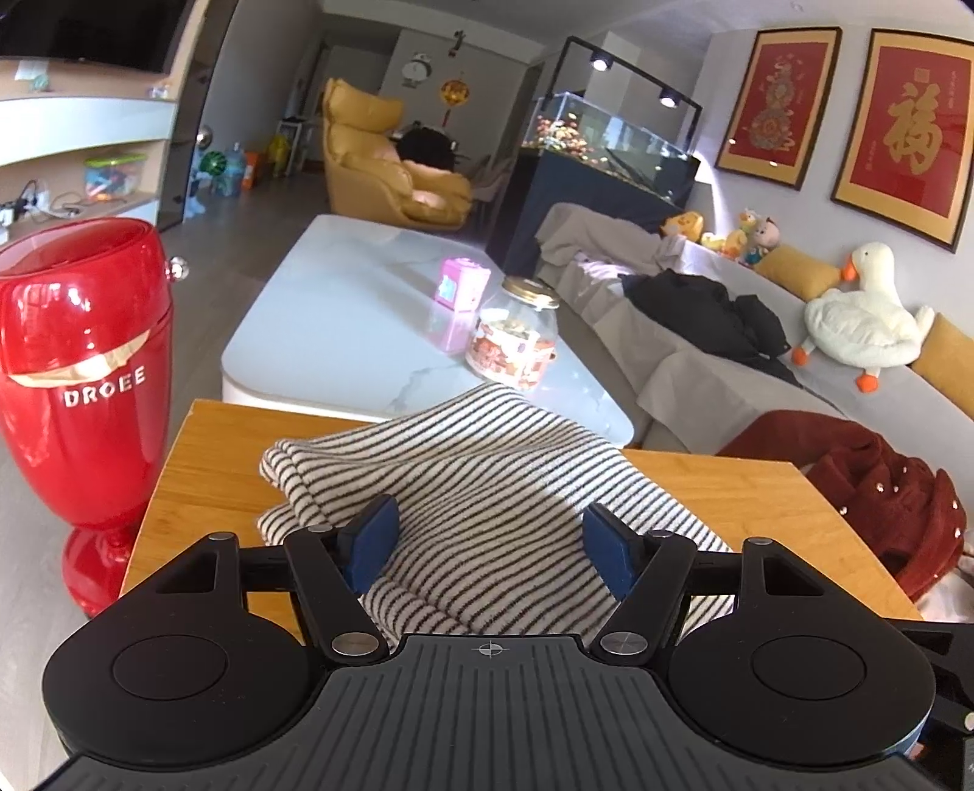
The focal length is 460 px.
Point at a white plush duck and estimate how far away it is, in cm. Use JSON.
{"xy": [864, 328], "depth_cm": 111.9}
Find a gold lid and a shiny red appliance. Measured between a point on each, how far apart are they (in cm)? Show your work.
Gold lid: at (532, 292), depth ≈ 61.4 cm
Shiny red appliance: at (106, 457), depth ≈ 34.8 cm
Offset in the image plane ≈ 50.2 cm
Depth offset = 61.4 − 34.8 = 26.6 cm
Straight-line distance = √(offset in the image plane² + depth offset²) = √(50.2² + 26.6²) = 56.8 cm
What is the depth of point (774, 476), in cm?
40.7
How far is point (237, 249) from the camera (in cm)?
206.9
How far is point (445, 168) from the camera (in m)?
3.288
